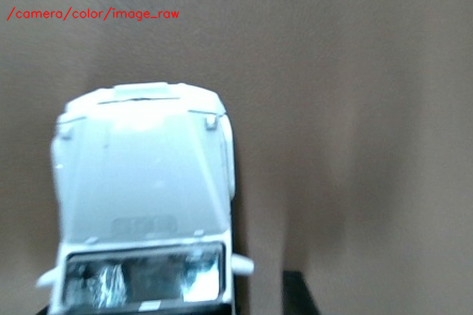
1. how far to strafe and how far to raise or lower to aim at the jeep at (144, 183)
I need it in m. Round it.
0.01 metres left, 0.05 metres up
